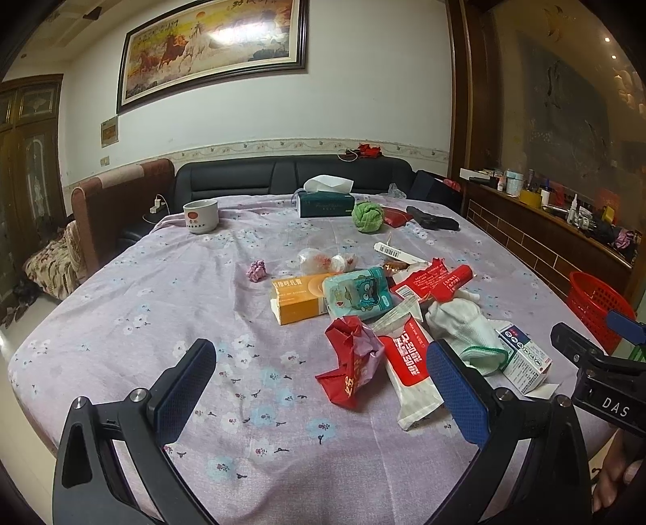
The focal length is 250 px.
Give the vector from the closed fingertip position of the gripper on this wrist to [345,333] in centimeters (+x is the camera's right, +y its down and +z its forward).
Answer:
(2.2, 2.3, 8.7)

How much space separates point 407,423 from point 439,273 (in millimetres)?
194

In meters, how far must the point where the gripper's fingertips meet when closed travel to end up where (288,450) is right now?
0.10

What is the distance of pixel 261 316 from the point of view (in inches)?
11.18

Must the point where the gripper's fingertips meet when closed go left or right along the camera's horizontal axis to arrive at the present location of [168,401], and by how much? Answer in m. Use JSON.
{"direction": "left", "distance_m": 0.050}

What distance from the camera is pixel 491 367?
19.4cm

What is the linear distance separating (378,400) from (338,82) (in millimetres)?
2002

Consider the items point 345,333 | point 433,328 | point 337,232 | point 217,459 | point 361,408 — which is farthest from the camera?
point 337,232

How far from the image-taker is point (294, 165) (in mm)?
1605

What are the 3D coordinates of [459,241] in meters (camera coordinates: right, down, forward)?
(0.333, -0.066, 0.535)

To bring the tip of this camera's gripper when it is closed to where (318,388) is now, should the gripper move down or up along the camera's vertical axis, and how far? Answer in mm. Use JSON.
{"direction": "down", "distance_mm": 69}

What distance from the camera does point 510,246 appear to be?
84.8 centimetres

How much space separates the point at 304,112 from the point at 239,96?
1.818 ft

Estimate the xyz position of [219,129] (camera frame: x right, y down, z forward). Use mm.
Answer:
(-832, -1130, 1663)

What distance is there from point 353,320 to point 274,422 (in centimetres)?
11.1

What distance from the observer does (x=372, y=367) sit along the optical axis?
185mm

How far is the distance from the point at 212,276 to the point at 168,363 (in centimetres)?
17.8

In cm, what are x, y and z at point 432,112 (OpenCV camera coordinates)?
(87.9, -124.8, 154.3)

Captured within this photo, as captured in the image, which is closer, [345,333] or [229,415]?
[229,415]

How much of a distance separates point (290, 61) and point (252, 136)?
27.34 inches

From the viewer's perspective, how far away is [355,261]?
37.9cm

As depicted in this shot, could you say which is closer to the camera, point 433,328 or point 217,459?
point 217,459

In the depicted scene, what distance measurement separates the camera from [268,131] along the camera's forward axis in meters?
1.69

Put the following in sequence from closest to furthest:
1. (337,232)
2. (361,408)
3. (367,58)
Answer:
1. (361,408)
2. (337,232)
3. (367,58)

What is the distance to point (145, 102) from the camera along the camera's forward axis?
147.0cm

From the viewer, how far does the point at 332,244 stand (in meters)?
0.48

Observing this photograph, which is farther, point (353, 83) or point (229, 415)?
point (353, 83)
